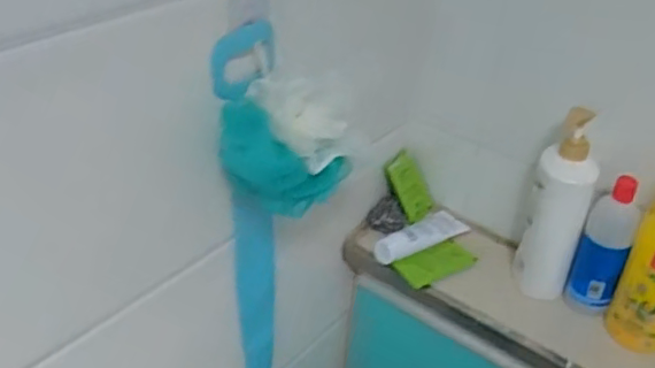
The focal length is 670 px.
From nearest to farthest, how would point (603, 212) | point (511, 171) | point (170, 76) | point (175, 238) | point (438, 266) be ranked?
point (170, 76)
point (175, 238)
point (603, 212)
point (438, 266)
point (511, 171)

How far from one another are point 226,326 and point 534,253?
0.42 meters

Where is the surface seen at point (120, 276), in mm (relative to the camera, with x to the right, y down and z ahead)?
(-204, 91, 660)

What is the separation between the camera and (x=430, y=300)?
96.6 centimetres

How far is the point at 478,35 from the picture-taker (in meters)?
1.09

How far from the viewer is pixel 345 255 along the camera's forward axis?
1012 mm

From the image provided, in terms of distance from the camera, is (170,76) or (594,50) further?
(594,50)

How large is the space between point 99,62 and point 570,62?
742 mm

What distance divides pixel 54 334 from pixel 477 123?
0.75m

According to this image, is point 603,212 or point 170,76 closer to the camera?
point 170,76

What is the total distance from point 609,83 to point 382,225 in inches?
15.87

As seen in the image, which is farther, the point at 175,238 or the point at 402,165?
the point at 402,165

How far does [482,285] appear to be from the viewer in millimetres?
1009

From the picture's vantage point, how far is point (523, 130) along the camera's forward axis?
3.576 ft

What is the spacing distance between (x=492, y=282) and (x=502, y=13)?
42.3 cm

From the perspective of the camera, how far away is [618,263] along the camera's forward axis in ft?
2.73

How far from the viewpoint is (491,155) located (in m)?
1.12

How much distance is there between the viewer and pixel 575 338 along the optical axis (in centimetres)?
95.4

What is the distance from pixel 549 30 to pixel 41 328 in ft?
2.71

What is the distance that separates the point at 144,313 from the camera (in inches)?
27.79

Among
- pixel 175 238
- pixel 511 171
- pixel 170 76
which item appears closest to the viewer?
pixel 170 76

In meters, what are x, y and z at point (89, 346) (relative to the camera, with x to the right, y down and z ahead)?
(-0.236, 0.161, 0.665)

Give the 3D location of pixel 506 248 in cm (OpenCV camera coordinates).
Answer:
(26.7, 9.7, 100.1)
